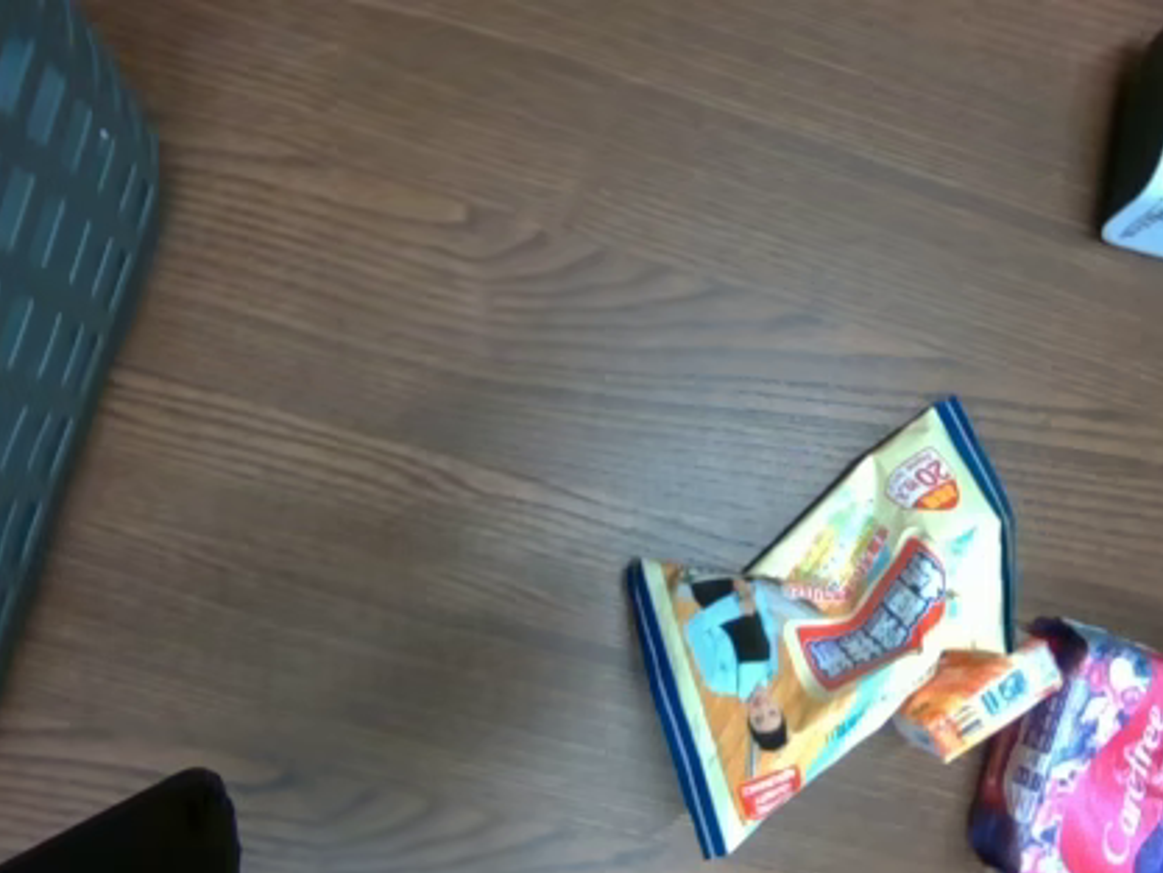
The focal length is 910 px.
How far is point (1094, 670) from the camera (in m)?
0.439
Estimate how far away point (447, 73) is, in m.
0.449
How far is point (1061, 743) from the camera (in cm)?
43.7
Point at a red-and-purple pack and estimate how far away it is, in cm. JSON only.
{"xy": [1100, 771], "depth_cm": 43.6}
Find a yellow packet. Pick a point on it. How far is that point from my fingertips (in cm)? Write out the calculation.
Where the fingertips would meet: at (690, 825), depth ≈ 9.5 cm
Yellow packet: at (790, 645), depth ≈ 42.0 cm
Ahead = object depth - fingertip depth = 42.0 - 9.5 = 32.5 cm
Right of the fingertips ≈ 4.3 cm
Down from the fingertips ≈ 3.2 cm
Total distance = √(ahead² + right² + down²) = √(32.5² + 4.3² + 3.2²) = 32.9 cm
